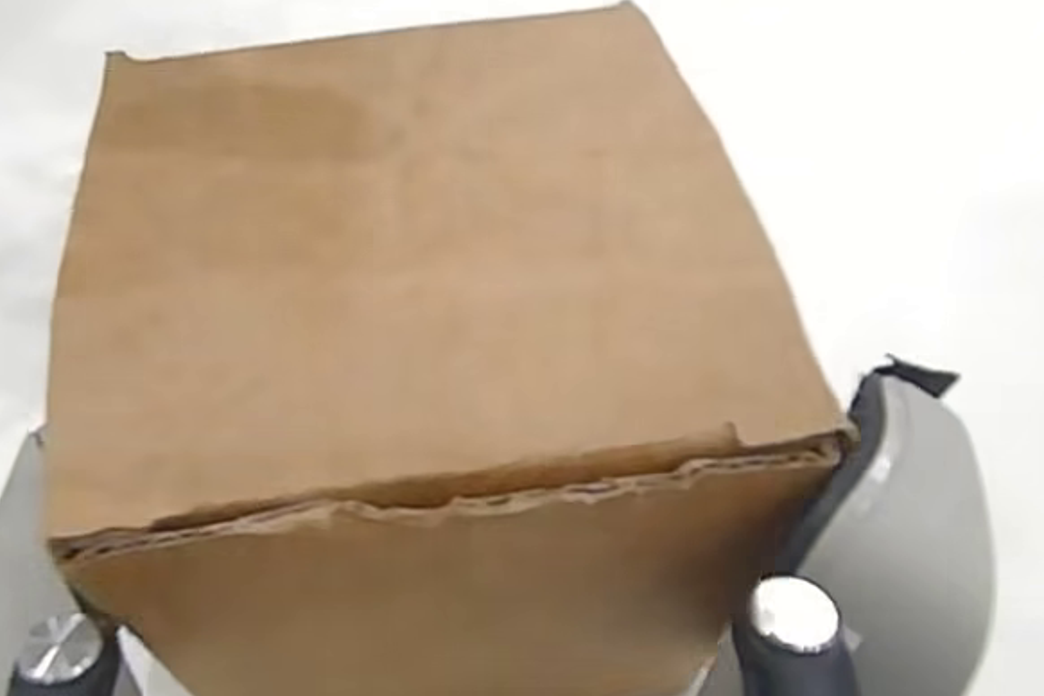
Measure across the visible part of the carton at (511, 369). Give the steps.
Actual size ≈ 7.9 cm
Edges: (48, 416), (808, 339)
Size in pixels = √((808 - 48)² + (416 - 339)²) = 764 px
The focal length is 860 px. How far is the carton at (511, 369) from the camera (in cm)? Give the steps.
Depth = focal length · actual size / size in pixels = 860 · 7.9 / 764 = 8.9 cm
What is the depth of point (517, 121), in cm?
10.8
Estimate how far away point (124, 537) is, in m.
0.084
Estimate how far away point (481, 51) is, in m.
0.116
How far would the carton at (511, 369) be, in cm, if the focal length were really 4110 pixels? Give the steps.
Depth = focal length · actual size / size in pixels = 4110 · 7.9 / 764 = 42.5 cm
